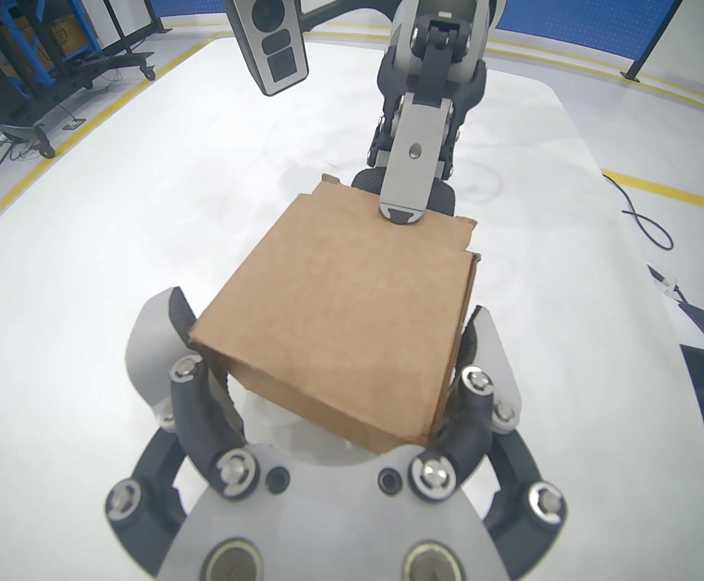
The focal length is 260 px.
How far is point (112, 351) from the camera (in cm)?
16.1
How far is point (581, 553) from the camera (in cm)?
11.3
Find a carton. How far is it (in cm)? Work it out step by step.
Pixel: (341, 308)
Edge pixels: (231, 277), (458, 347)
Apparent span = sqrt((458 - 231)^2 + (347 - 277)^2) = 238 px
Physical span ≈ 8.6 cm
Distance = focal length * physical span / apparent span = 260 * 8.6 / 238 = 9.4 cm
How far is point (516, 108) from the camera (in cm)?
34.6
